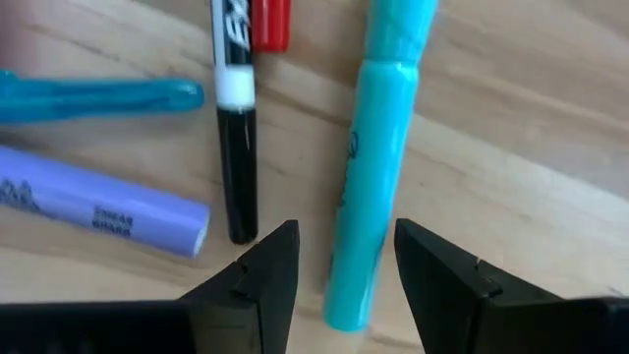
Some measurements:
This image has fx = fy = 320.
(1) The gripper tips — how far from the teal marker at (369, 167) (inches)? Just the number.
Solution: 1.0
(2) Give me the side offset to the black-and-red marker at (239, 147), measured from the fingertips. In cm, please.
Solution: left 3.6
